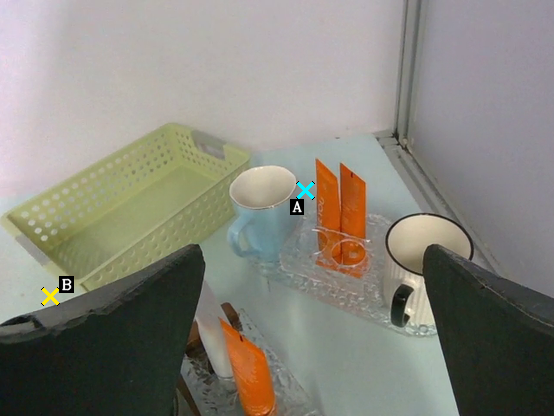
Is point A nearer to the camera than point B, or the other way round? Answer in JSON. {"answer": "point B"}
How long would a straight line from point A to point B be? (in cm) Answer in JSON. {"answer_cm": 39.2}
